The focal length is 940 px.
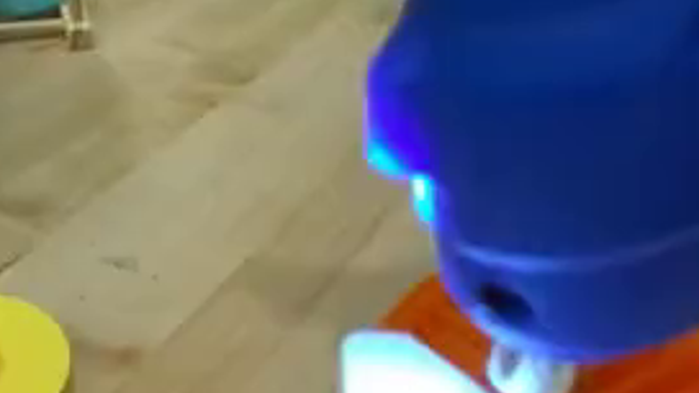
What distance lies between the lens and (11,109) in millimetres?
547

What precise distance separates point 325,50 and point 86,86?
0.544 ft

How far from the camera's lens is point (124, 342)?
0.40 m

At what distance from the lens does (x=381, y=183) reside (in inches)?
20.30

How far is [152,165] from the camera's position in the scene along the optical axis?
51.0 cm

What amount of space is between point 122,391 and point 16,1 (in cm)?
35.9

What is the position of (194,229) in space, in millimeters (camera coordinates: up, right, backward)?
(-17, -78, -466)

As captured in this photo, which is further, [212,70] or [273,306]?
[212,70]

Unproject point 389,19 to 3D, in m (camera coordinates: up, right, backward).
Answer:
(0.131, 0.029, -0.699)

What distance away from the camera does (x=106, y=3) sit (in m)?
0.68

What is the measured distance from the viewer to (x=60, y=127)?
0.54 metres

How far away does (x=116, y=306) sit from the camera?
0.41 metres

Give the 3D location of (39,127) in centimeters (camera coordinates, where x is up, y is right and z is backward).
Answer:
(4.0, -17.9, -53.3)

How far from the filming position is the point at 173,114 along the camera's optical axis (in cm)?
55.7

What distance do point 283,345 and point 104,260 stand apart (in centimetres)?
10.2

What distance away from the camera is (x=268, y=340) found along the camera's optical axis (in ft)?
1.33

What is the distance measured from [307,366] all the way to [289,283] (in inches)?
2.14

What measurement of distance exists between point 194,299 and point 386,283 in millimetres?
91

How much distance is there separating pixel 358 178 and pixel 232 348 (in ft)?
0.50
